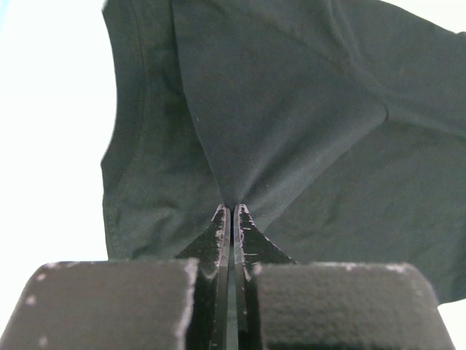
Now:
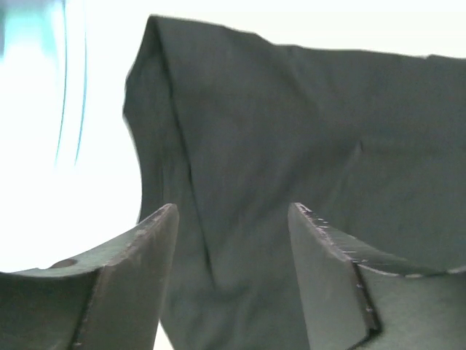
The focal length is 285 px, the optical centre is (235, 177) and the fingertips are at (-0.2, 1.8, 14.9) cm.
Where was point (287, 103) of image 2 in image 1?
[309, 46]
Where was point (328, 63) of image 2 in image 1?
[361, 7]
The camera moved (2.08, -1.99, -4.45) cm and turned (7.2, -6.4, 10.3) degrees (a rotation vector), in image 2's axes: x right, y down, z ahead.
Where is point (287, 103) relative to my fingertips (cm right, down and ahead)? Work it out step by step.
Same point in image 1: (309, 46)
Lens distortion: small
With the camera's turn undone = (309, 46) rotated by (-7.2, 6.4, -10.3) degrees = (318, 70)
Shift in y = 70 − 103 = -33 px
Pixels from centre = 70 − 177 = -107 px
Depth = (focal length × move down − pixels from centre × move ahead) / shift = (285 × (-1.99) − (-107) × (-4.45)) / (-33) = (-567.15 − 476.15) / (-33) = -1043.3 / (-33) = 31.6 cm
Right of the camera = (x − centre x) × depth / focal length = (287 − 235) × 31.6 / 285 = 5.8 cm
Down from the camera = (y − centre y) × depth / focal length = (103 − 177) × 31.6 / 285 = -8.2 cm
From the fingertips = (right, down, depth) − fingertips = (5.8, -8.2, 31.6) − (-0.2, 1.8, 14.9) = (6.0, -10.0, 16.7) cm
Is that point where the fingertips would close? no
